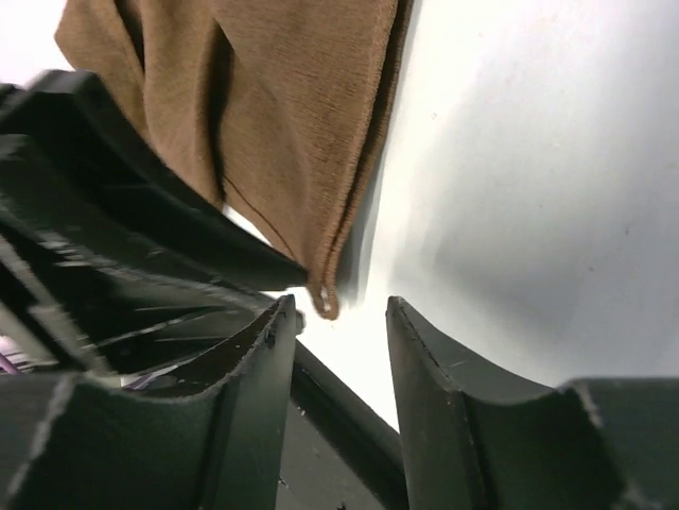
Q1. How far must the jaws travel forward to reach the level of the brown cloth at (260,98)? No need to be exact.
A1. About 14 centimeters.

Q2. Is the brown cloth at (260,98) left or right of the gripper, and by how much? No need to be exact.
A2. Left 4 centimeters.

